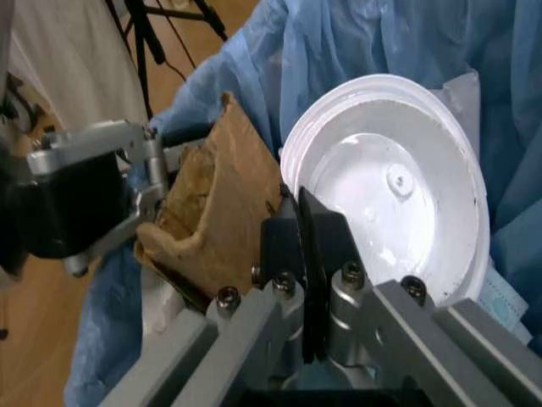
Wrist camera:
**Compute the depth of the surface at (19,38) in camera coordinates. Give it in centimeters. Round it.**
approx. 48 centimeters

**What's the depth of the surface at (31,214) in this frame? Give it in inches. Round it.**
approx. 6 inches

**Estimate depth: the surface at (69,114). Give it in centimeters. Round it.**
approx. 60 centimeters

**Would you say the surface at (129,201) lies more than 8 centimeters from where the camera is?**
yes

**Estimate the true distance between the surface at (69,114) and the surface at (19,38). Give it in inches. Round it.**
approx. 5 inches

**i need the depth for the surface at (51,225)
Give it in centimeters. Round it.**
approx. 15 centimeters

